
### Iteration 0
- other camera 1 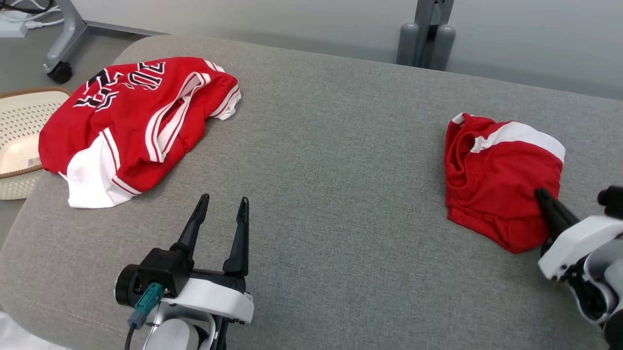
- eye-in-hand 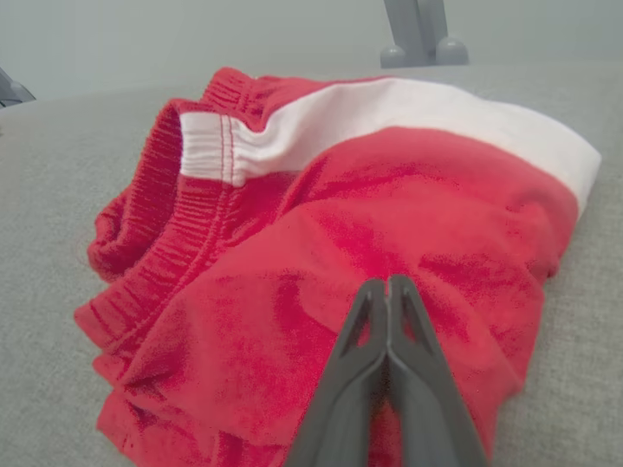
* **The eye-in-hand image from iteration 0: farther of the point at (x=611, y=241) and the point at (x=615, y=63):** The point at (x=615, y=63).
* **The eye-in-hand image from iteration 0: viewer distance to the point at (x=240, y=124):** 6.2 in.

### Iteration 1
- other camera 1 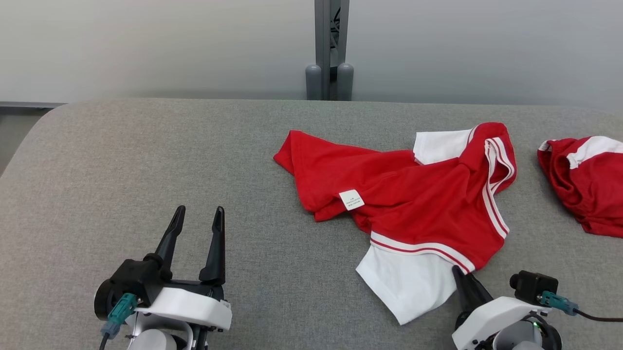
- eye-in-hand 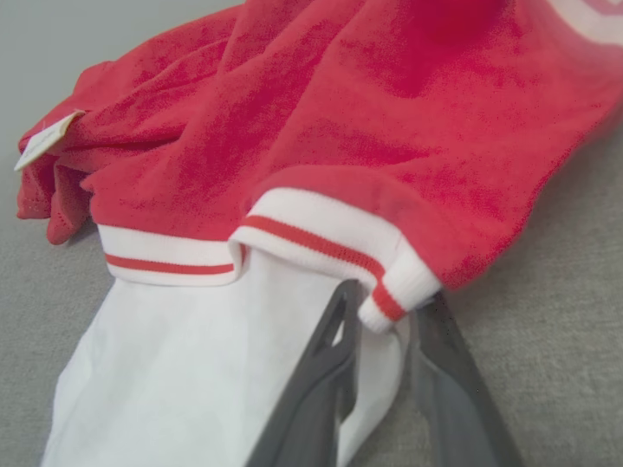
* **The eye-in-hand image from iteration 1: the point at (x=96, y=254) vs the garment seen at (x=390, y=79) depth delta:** 3.4 in.
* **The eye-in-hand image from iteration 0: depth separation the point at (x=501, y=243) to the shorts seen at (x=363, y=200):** 1.1 in.
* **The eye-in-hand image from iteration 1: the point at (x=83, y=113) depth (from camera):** 7.9 in.
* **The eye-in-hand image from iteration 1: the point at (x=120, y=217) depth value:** 6.6 in.
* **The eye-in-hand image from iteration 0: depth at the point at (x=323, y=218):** 4.9 in.
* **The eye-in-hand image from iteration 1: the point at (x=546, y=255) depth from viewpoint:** 3.7 in.
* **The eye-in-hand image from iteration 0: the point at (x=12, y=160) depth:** 14.7 in.
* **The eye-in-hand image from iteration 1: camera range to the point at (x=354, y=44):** 5.3 in.
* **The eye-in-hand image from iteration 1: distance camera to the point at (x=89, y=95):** 8.8 in.
